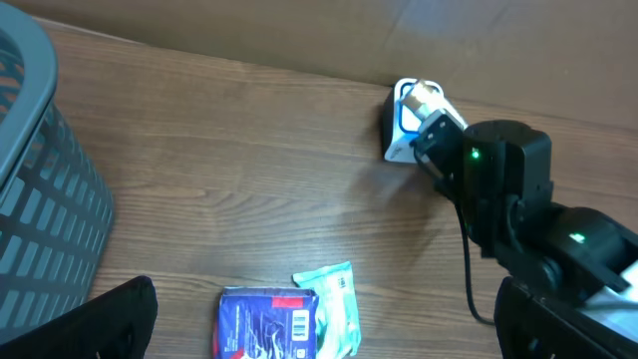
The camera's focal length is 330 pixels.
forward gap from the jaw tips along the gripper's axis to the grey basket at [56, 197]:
17.7 cm
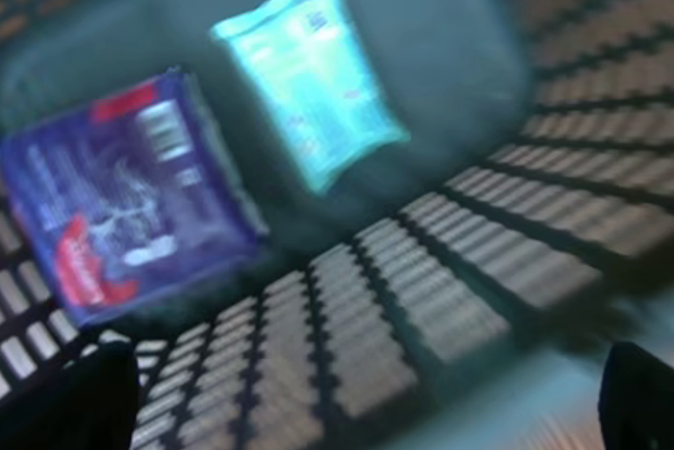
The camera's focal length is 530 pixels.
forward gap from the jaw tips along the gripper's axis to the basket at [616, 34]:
22.5 cm
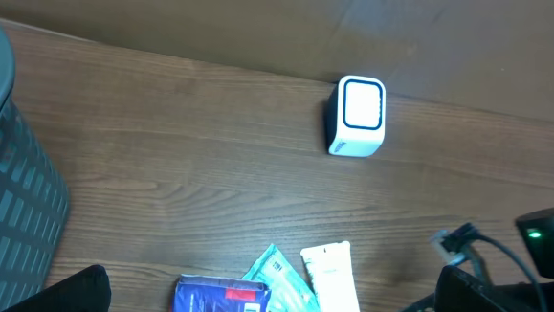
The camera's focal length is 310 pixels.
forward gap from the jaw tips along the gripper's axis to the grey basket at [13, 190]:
17.8 cm
